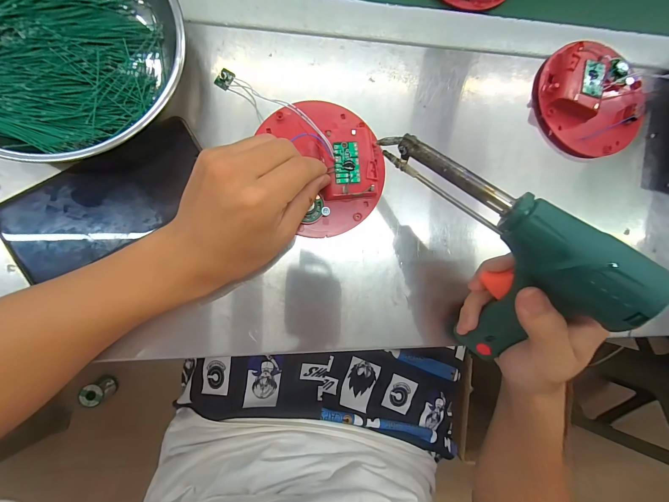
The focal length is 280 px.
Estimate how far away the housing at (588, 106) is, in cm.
29.3
